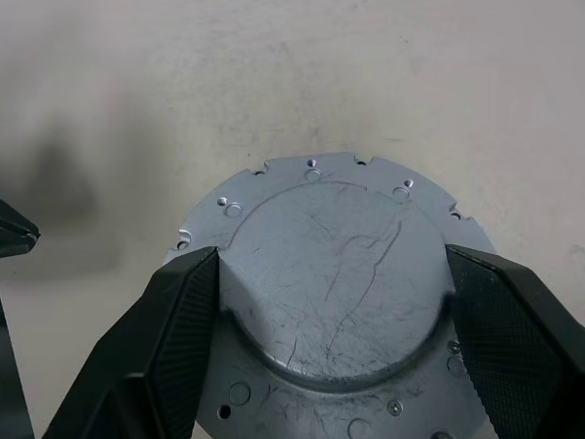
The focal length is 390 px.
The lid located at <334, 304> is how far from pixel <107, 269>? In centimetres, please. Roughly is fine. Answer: 10 cm
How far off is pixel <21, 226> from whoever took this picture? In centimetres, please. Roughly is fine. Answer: 12 cm
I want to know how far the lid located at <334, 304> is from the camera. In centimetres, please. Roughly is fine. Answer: 9 cm
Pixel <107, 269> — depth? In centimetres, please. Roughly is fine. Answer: 15 cm
